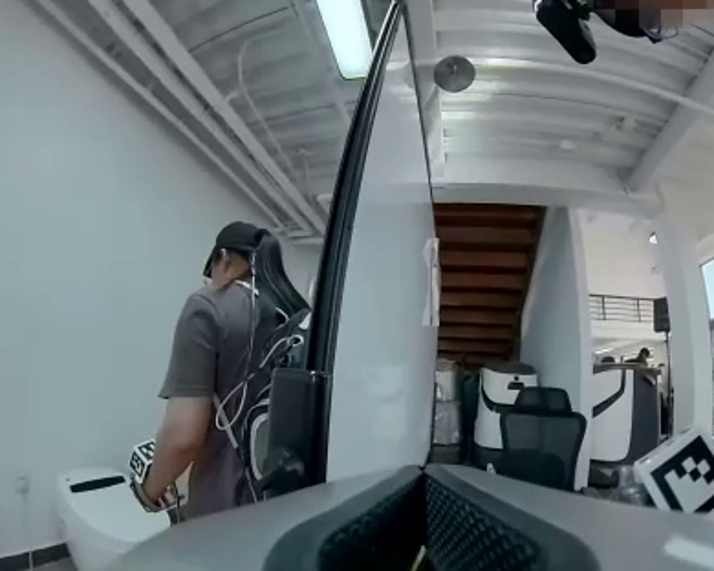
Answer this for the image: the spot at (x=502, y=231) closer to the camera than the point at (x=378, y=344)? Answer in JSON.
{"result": false}
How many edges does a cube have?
Twelve edges.
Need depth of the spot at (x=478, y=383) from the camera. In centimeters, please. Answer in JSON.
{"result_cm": 247}
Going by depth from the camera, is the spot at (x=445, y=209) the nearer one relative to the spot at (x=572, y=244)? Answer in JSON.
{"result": false}
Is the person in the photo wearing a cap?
Yes, a dark cap.
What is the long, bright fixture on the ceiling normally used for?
Lighting the room.
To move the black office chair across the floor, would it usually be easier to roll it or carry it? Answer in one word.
Roll
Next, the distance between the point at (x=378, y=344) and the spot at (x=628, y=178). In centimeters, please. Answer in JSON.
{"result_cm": 269}
